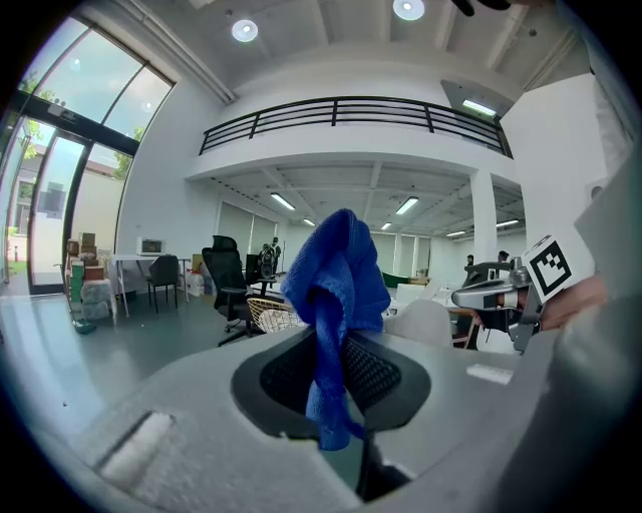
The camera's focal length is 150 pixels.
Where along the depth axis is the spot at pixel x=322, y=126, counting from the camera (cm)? 199.1 centimetres from the camera.
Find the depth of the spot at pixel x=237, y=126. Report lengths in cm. Depth: 231.8 centimetres.
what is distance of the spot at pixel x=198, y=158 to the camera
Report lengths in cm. That's 234.0 centimetres.
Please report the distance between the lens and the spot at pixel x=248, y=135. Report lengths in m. Looks like 2.264 metres.
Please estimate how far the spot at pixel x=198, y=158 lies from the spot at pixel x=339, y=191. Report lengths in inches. Approximately 131.3 inches.
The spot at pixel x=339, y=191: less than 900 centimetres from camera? Yes.
